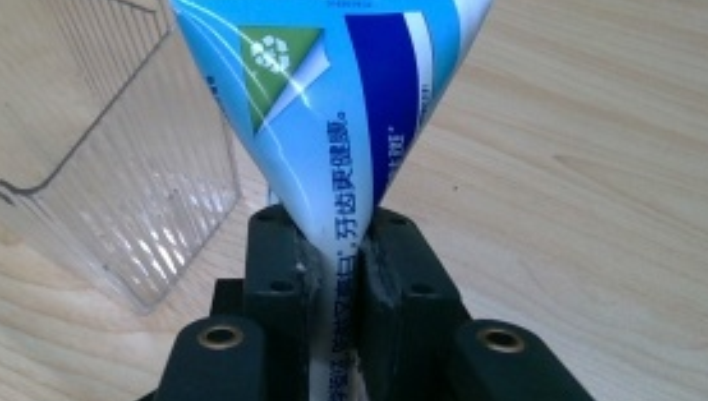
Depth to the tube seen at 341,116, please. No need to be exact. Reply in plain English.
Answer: The image puts the tube seen at 341,116 at a depth of 8cm.
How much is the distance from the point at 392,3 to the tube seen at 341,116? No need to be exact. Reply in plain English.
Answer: Going straight from the point at 392,3 to the tube seen at 341,116 covers 2cm.
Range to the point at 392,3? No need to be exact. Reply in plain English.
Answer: The distance between the lens and the point at 392,3 is 8cm.
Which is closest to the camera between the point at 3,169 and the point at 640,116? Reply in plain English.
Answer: From the camera's viewpoint, the closer of the point at 3,169 and the point at 640,116 is the point at 3,169.
